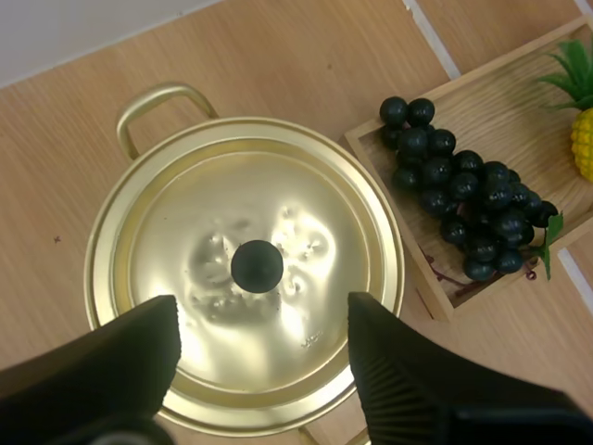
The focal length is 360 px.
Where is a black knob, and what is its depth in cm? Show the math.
Position in the image: (256, 265)
Opposite edges: (256, 239), (256, 293)
Apparent size = 293 - 239 = 54 px
Actual size: about 2.5 cm
Distance = focal length * actual size / apparent size = 360 * 2.5 / 54 = 16.7 cm
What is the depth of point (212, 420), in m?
0.185
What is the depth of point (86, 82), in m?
0.265
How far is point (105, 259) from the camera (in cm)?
18.2
